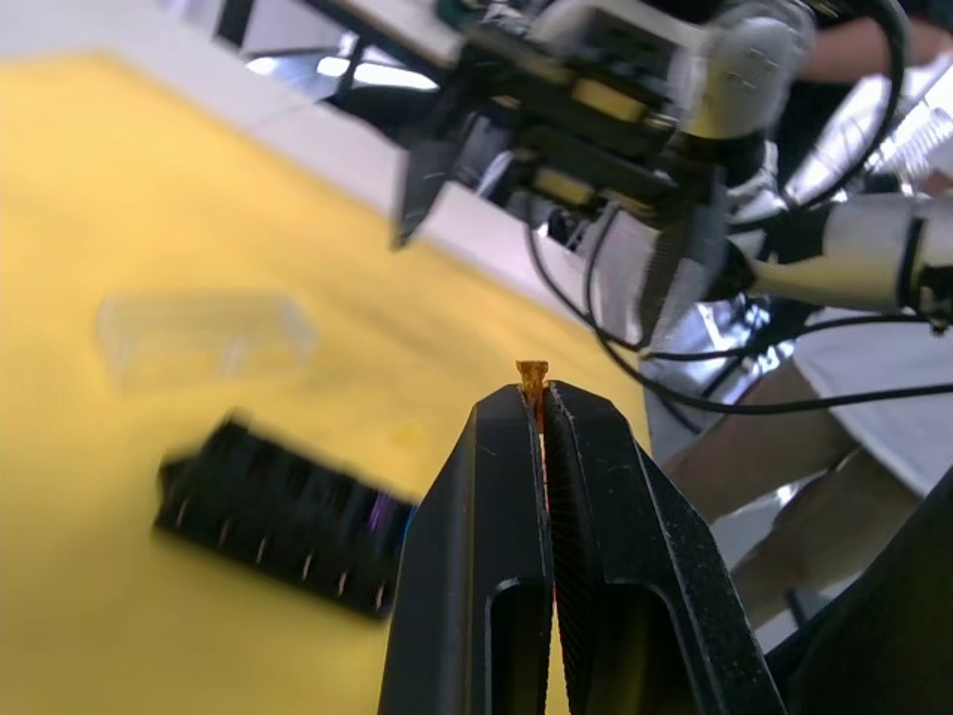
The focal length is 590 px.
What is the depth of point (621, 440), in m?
0.075
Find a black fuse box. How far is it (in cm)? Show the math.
Pixel: (249, 499)
Edges: (262, 571), (309, 459)
Span in the image = √((309 - 262)² + (571 - 459)²) = 121 px
Real span ≈ 4.3 cm
Depth = focal length · real span / span in the image = 590 · 4.3 / 121 = 21.0 cm
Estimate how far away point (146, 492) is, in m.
0.217
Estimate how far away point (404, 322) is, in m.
0.388
